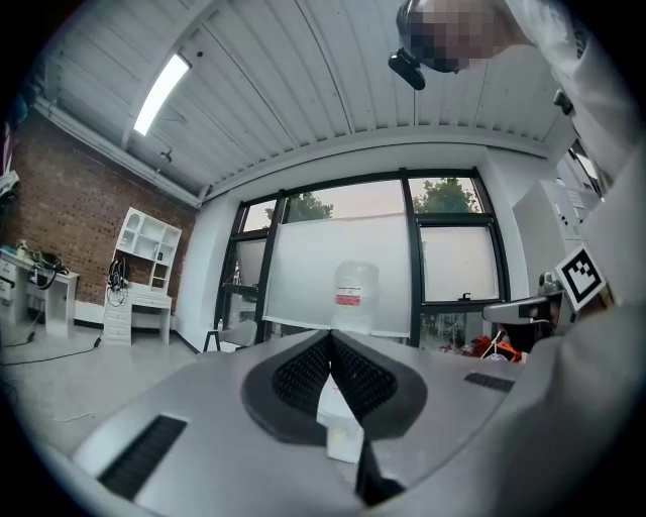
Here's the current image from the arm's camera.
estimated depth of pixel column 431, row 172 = 144 centimeters.
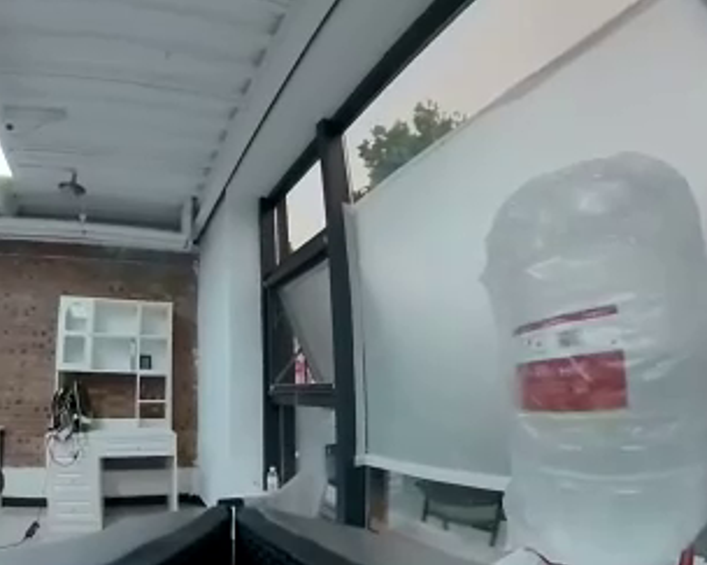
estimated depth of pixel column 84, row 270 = 262 centimeters.
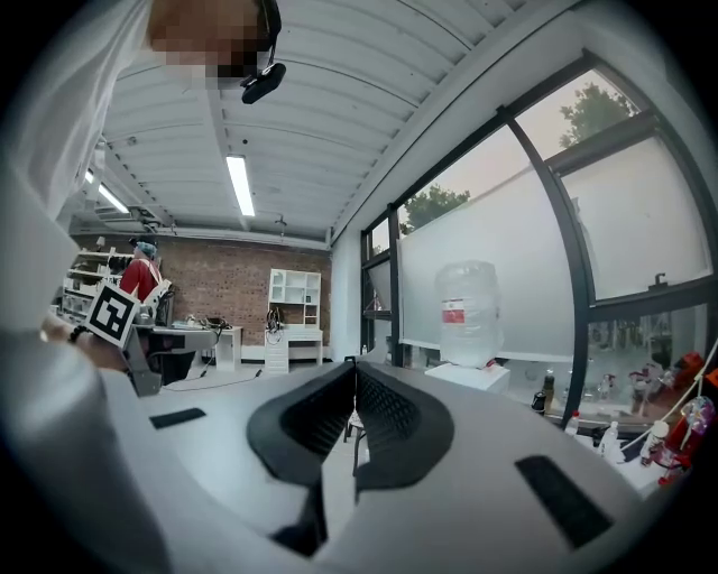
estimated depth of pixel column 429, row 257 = 162 centimeters.
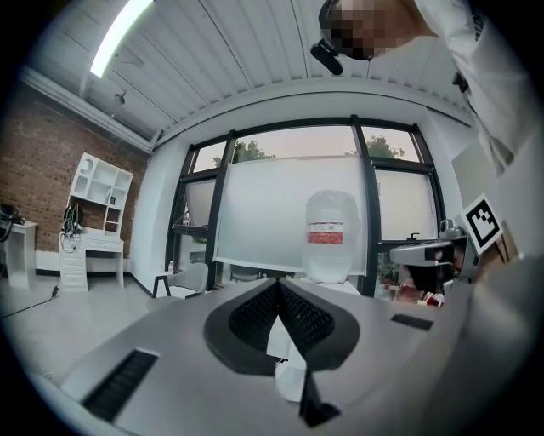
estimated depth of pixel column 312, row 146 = 136 centimeters.
